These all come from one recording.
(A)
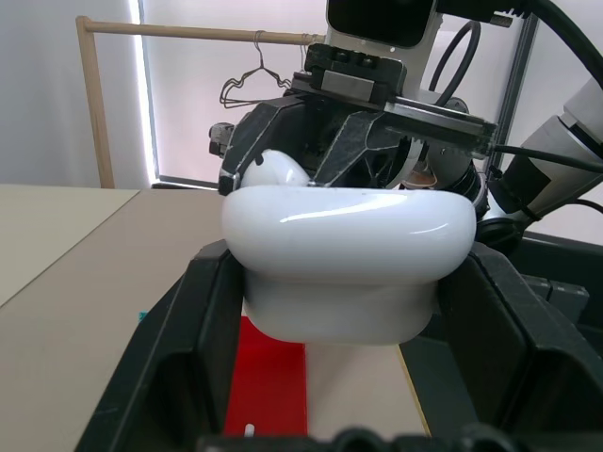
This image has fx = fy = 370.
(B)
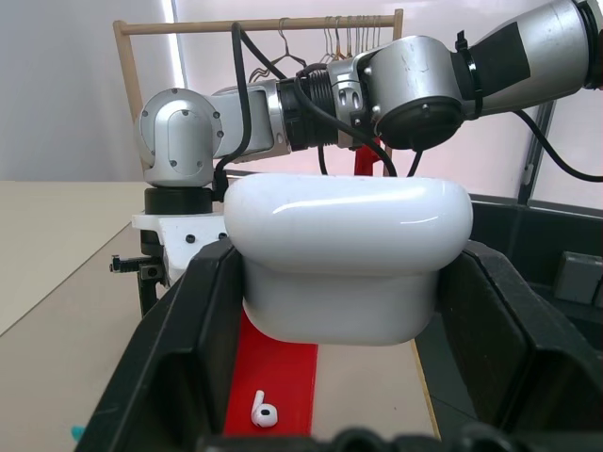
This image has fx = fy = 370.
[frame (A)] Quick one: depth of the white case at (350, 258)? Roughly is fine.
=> The distance between the lens and the white case at (350, 258) is 8 centimetres.
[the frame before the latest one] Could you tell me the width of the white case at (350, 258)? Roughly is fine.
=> Measured across, the white case at (350, 258) comes to 4 centimetres.
